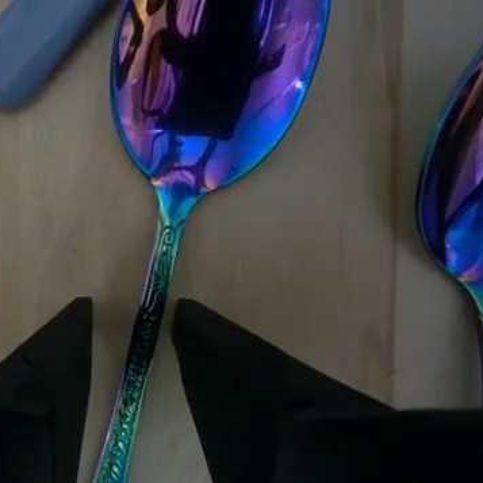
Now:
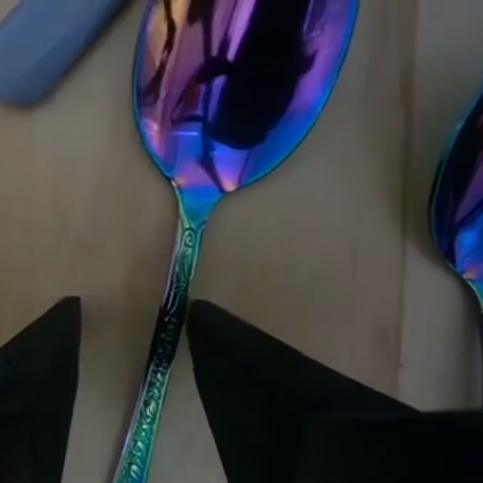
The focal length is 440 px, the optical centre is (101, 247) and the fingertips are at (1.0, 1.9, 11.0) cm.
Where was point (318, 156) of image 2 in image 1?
[302, 156]
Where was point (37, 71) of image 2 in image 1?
[21, 75]
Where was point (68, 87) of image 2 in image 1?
[53, 90]
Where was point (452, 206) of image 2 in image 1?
[437, 203]
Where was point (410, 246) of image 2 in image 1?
[401, 249]
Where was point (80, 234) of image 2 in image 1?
[63, 234]
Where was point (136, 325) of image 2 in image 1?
[116, 323]
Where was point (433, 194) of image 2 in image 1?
[419, 192]
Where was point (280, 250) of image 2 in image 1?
[265, 251]
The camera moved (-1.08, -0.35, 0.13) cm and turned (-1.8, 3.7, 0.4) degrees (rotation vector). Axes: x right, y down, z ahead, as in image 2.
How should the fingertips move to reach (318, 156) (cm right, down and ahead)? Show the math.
Match in image 1: (302, 156)
Lens distortion: small
Without the rotation = (302, 156) rotated by (1.8, -3.7, -0.4) degrees = (269, 143)
Shift in x = 269 − 318 = -49 px
Pixels from centre = 269 − 101 = 168 px
Depth = (focal length × move right − pixels from centre × move ahead) ÷ shift = (440 × (-1.08) − 168 × 0.13) ÷ (-49) = (-475.2 − 21.84) ÷ (-49) = -497.04 ÷ (-49) = 10.1 cm
Right of the camera = (x − centre x) × depth ÷ focal length = (318 − 101) × 10.1 ÷ 440 = 5.0 cm
Down from the camera = (y − centre y) × depth ÷ focal length = (156 − 247) × 10.1 ÷ 440 = -2.1 cm
Offset = (right, down, depth) − fingertips = (5.0, -2.1, 10.1) − (1.0, 1.9, 11.0) = (4.0, -4.0, -0.9) cm
Between the fingers? no
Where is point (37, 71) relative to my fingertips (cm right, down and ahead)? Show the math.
Match in image 1: (21, 75)
Lens distortion: small
Without the rotation = (21, 75) rotated by (1.8, -3.7, -0.4) degrees = (-11, 57)
Shift in x = -11 − 37 = -48 px
Pixels from centre = -11 − 101 = -112 px
Depth = (focal length × move right − pixels from centre × move ahead) ÷ shift = (440 × (-1.08) − (-112) × 0.13) ÷ (-48) = (-475.2 − (-14.56)) ÷ (-48) = -460.64 ÷ (-48) = 9.6 cm
Right of the camera = (x − centre x) × depth ÷ focal length = (37 − 101) × 9.6 ÷ 440 = -1.4 cm
Down from the camera = (y − centre y) × depth ÷ focal length = (71 − 247) × 9.6 ÷ 440 = -3.8 cm
Offset = (right, down, depth) − fingertips = (-1.4, -3.8, 9.6) − (1.0, 1.9, 11.0) = (-2.4, -5.7, -1.4) cm
Between the fingers? no
